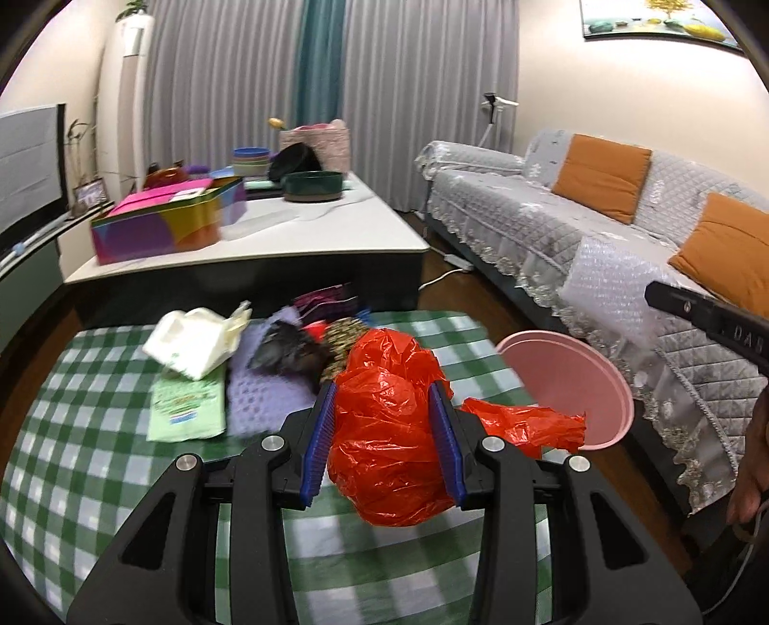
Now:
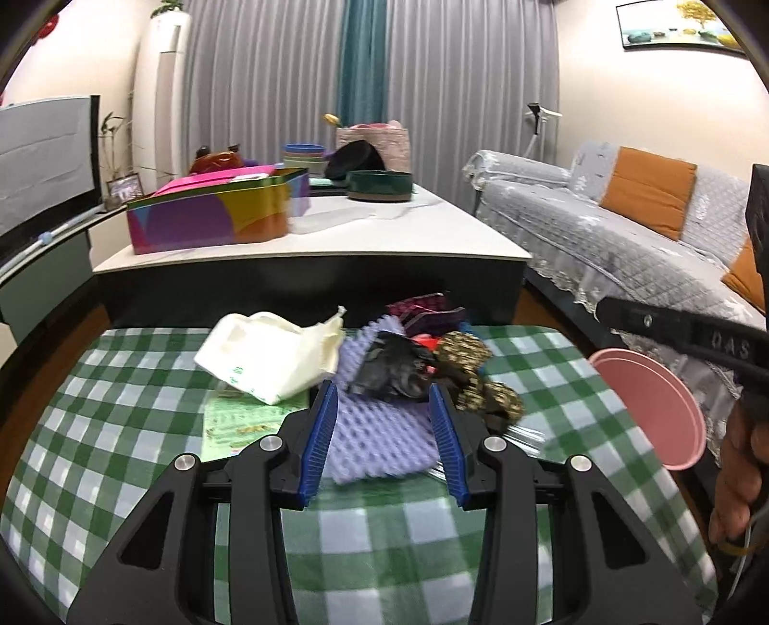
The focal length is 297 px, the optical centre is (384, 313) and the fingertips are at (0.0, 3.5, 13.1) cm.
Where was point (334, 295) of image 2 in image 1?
[257, 291]
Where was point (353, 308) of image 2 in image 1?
[270, 302]
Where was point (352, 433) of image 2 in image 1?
[249, 399]
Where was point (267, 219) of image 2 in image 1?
[199, 231]
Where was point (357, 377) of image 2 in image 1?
[255, 356]
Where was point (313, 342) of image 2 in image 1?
[222, 329]
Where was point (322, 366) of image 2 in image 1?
[226, 347]
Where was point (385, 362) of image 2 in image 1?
[279, 344]
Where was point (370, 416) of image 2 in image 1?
[265, 386]
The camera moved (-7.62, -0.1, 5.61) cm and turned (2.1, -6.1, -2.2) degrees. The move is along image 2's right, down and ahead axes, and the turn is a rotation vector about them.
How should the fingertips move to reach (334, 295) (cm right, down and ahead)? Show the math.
Match in image 1: (257, 291)
Lens distortion: too large to triangulate
Estimated depth ≈ 32.2 cm
Right of the camera = (x - centre x) × depth / focal length = (334 - 384) × 32.2 / 297 = -5.4 cm
Down from the camera = (y - centre y) × depth / focal length = (295 - 313) × 32.2 / 297 = -2.0 cm
Offset = (right, down, depth) - fingertips = (-5.4, -2.0, 32.2) - (0.0, 3.5, 13.1) = (-5.4, -5.5, 19.1) cm
Would closing now pinch that exact spot? no
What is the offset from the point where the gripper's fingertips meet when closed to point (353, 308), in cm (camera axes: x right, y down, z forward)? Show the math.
Match in image 1: (270, 302)
Lens distortion: too large to triangulate
Estimated depth ≈ 33.3 cm
Right of the camera = (x - centre x) × depth / focal length = (353 - 384) × 33.3 / 297 = -3.5 cm
Down from the camera = (y - centre y) × depth / focal length = (308 - 313) × 33.3 / 297 = -0.6 cm
Offset = (right, down, depth) - fingertips = (-3.5, -0.6, 33.3) - (0.0, 3.5, 13.1) = (-3.5, -4.1, 20.2) cm
Would closing now pinch that exact spot? no
